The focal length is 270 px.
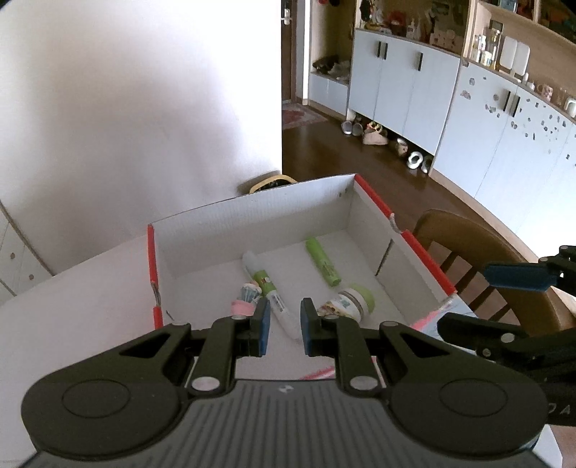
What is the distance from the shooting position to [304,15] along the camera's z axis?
1.964 meters

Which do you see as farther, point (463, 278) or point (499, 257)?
point (463, 278)

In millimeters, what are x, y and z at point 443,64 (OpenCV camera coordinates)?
(1056, -1167, 1275)

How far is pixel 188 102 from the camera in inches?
34.42

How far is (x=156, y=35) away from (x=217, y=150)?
22.27 inches

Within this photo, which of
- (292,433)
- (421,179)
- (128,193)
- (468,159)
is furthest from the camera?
(421,179)

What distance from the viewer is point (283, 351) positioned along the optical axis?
11.71 inches

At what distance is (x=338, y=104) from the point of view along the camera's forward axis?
237.5cm

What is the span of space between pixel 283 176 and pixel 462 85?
134.2 cm

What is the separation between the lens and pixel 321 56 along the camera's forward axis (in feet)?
7.750

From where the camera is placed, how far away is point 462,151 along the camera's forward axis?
1487mm

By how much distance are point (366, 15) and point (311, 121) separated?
1.205 meters

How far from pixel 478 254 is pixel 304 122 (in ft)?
7.642

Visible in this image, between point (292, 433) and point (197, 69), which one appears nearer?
point (292, 433)

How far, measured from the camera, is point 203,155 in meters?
1.072

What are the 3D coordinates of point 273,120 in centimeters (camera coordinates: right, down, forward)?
(-5.4, -54.2, 113.9)

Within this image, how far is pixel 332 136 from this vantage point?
2.260 m

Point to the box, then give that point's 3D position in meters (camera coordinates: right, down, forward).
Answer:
(403, 270), at (0.143, 0.036, 0.304)

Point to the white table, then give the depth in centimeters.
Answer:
[72,306], 32.2 centimeters
